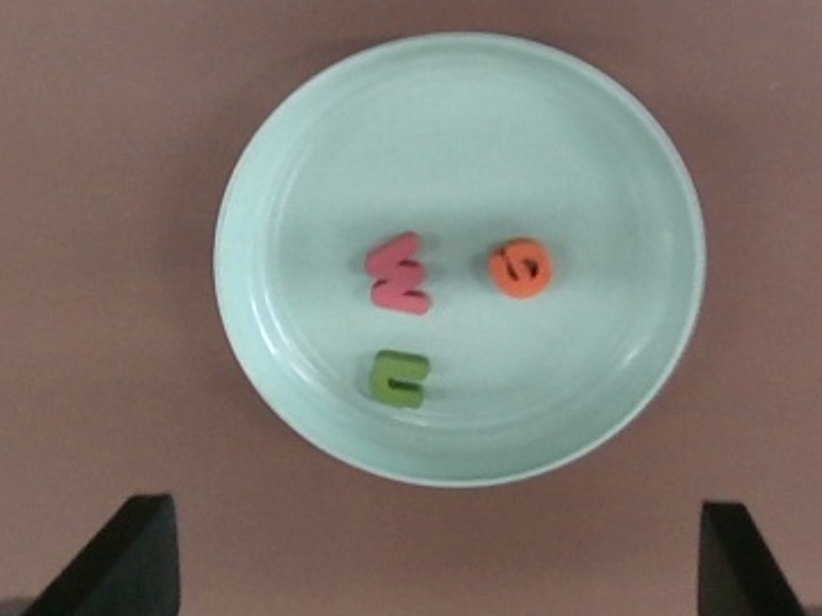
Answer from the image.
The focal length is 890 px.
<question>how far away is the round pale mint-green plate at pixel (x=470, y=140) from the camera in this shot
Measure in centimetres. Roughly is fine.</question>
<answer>Roughly 37 cm from the viewpoint.</answer>
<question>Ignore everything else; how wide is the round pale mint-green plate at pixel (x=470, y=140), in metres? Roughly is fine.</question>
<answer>It measures about 0.20 m.</answer>
